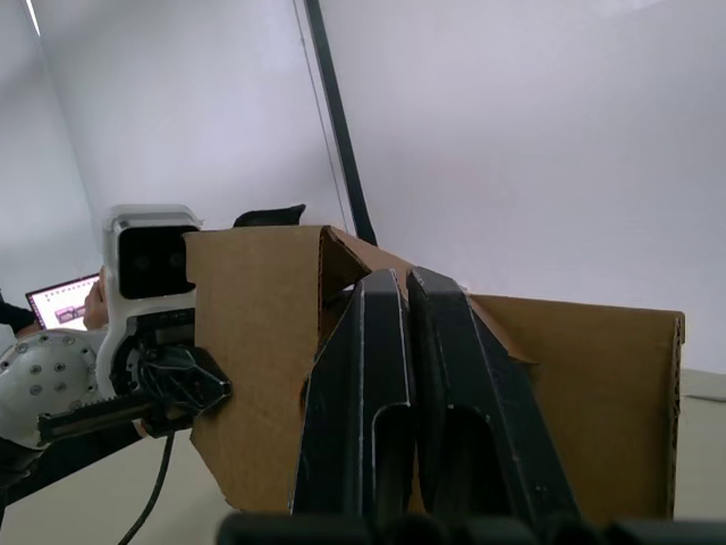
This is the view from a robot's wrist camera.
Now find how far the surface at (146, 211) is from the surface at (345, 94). around 78.7 cm
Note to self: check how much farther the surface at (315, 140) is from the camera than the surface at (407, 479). around 93.7 cm
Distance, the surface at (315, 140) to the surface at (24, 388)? around 82.9 cm
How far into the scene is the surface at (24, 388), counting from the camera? around 26.0 cm
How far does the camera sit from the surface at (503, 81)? around 75.2 cm
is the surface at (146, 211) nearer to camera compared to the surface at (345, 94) yes
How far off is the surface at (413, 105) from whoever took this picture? around 86.0 cm
